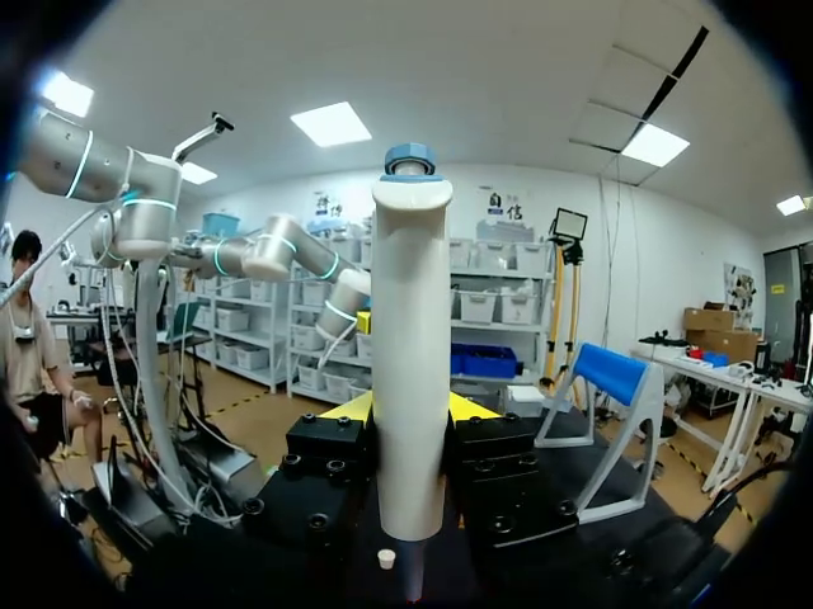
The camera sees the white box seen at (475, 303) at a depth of 2.0 meters.
